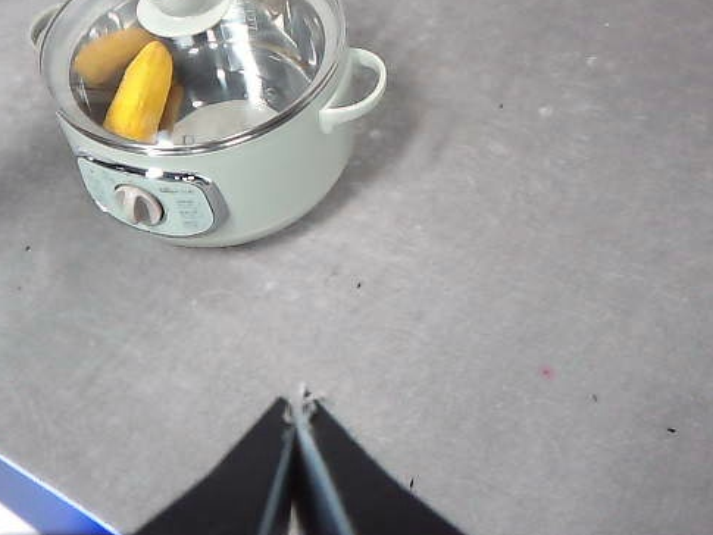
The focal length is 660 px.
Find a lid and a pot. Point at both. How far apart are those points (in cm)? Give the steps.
Lid: pixel (247, 24), depth ≈ 57.3 cm
Pot: pixel (263, 177), depth ≈ 49.1 cm
Difference in the image plane ≈ 14.6 cm
Depth difference = 57.3 - 49.1 = 8.2 cm
Straight-line distance = √(difference in the image plane² + depth difference²) = √(14.6² + 8.2²) = 16.7 cm
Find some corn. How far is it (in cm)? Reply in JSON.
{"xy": [141, 91], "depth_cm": 55.8}
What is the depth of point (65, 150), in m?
0.644
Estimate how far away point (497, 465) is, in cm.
46.4
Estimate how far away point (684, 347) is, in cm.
49.6
